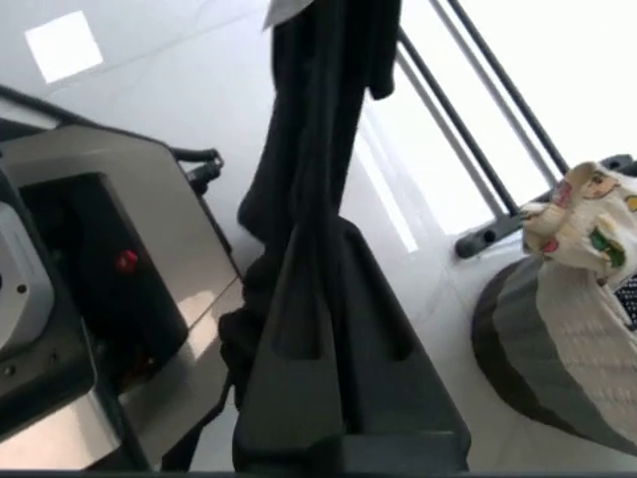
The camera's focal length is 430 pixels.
Does pixel x=129, y=429 lie farther from the camera than pixel x=128, y=41?
A: No
B: Yes
A
Camera-wise, pixel x=126, y=363 or pixel x=212, y=84, which is closer?
A: pixel x=126, y=363
B: pixel x=212, y=84
A
I'd like to know the distance between pixel x=128, y=41 and pixel x=129, y=429.
A: 35.3 cm
B: 77.6 cm
B
please estimate depth for pixel x=435, y=130
A: 57.0 cm
B: 89.6 cm
B
the depth at pixel x=429, y=118?
A: 89.9 cm
B: 130.7 cm
C: 276.3 cm
D: 190.0 cm
A
how far away is pixel x=481, y=40 from the camera in this shot
A: 59.6 cm
B: 91.1 cm
B
How far is it from pixel x=126, y=363 over to pixel x=429, y=118?
A: 112.5 cm
B: 72.3 cm
C: 29.9 cm
D: 46.5 cm
B
